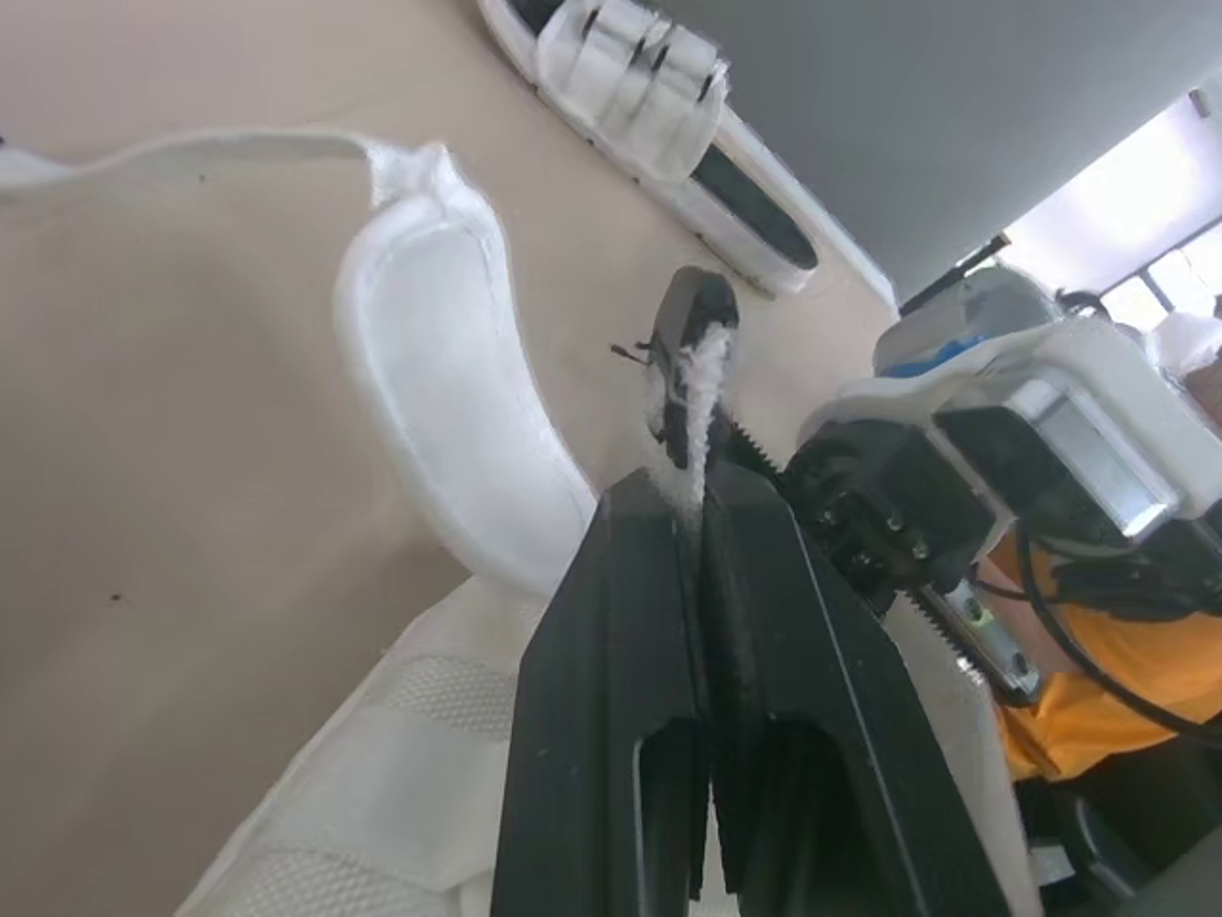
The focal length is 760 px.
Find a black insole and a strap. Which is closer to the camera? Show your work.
Black insole: at (718, 176), depth ~ 45.4 cm
Strap: at (625, 71), depth ~ 39.1 cm
Depths: 39.1 < 45.4
Closer: strap
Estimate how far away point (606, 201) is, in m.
0.381
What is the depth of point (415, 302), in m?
0.126
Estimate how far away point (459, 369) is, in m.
0.135
